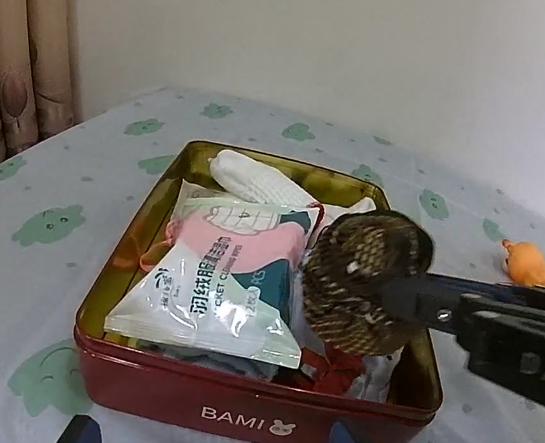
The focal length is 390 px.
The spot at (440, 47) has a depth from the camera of 522 millimeters.
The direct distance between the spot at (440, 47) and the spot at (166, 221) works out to 497 millimeters.
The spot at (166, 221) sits 286 millimeters from the camera.
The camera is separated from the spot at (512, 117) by 529 millimeters.
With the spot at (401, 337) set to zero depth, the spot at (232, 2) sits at 414 millimeters.
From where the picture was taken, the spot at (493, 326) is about 103 millimeters away.
